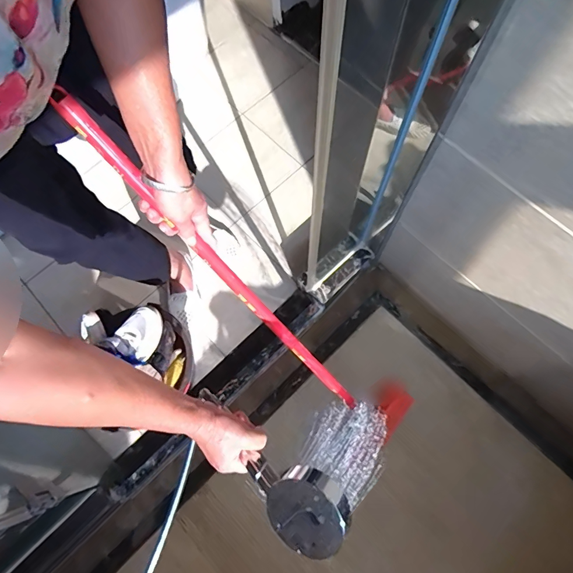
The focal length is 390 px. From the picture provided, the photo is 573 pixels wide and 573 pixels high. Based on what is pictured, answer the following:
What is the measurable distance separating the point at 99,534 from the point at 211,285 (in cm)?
71.3

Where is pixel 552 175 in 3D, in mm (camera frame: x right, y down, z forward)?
(372, -156, 540)

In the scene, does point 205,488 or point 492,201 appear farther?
point 205,488

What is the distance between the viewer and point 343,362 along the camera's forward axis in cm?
108.8

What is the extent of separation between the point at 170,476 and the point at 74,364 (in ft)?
2.504

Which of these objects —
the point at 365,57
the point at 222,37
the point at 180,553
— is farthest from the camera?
the point at 222,37

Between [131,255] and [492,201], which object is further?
[131,255]

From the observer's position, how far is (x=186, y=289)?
1.117 metres

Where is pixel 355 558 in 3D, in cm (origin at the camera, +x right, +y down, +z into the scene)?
(16.2, 64.1, 91.5)

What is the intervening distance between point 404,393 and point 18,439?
3.403 feet

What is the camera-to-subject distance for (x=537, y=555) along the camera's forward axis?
0.898 m

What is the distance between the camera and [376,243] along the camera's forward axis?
106.0cm

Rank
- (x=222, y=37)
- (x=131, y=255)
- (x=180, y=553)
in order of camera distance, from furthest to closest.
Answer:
(x=222, y=37) > (x=180, y=553) > (x=131, y=255)

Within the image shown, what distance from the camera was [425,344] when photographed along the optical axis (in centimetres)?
109.4

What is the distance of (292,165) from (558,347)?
2.956 feet

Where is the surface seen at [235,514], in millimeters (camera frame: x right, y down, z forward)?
(-127, 568, 972)

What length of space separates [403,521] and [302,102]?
129.1 cm

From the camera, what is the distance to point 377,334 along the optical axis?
3.640 feet

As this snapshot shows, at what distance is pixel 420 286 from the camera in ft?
3.495

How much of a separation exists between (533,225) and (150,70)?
1.965ft

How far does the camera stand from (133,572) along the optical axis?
3.189ft

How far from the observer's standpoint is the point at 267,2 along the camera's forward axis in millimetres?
1419
